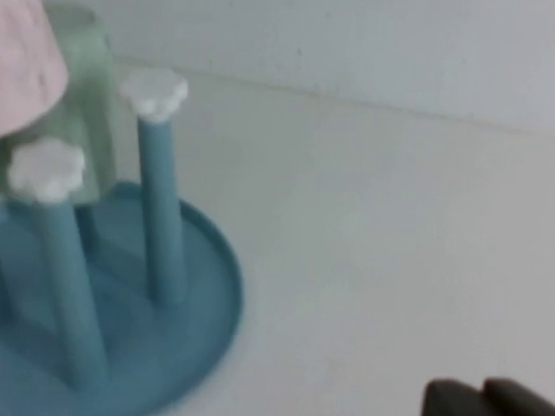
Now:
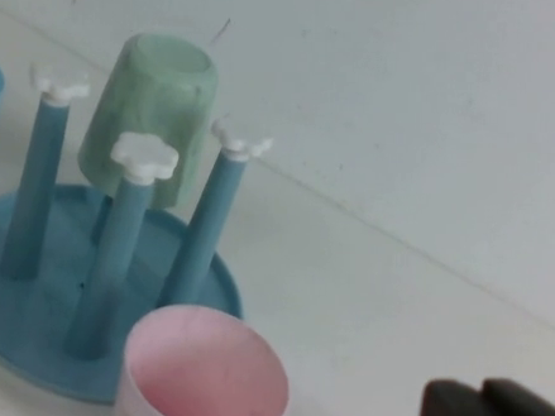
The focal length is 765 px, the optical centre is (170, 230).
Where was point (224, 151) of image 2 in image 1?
[139, 116]
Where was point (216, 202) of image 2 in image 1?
[160, 173]
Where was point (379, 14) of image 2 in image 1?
out of view
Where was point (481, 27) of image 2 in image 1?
out of view
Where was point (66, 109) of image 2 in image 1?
out of view
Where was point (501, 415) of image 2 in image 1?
on the gripper
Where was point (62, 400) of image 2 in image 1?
out of view
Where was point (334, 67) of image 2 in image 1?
out of view
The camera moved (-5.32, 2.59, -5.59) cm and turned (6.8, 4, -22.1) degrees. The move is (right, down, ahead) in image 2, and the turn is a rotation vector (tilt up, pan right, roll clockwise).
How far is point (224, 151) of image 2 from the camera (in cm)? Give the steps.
Same point in image 1: (139, 116)
Lens distortion: small
Without the rotation = (139, 116) rotated by (-6.8, -4, 22.1) degrees = (115, 192)
Disparity in x = 115 - 224 = -109 px
Pixels from centre = 115 - 170 = -55 px
Depth = (focal length × move right - pixels from centre × move ahead) / disparity = (765 × (-5.32) - (-55) × (-5.59)) / (-109) = (-4069.8 - 307.45) / (-109) = -4377.25 / (-109) = 40.2 cm
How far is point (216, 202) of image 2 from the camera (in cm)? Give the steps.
Same point in image 1: (160, 173)
Lens distortion: small
Without the rotation = (160, 173) rotated by (-6.8, -4, 22.1) degrees = (113, 252)
Disparity in x = 113 - 216 = -103 px
Pixels from centre = 113 - 170 = -57 px
Depth = (focal length × move right - pixels from centre × move ahead) / disparity = (765 × (-5.32) - (-57) × (-5.59)) / (-103) = (-4069.8 - 318.63) / (-103) = -4388.43 / (-103) = 42.6 cm
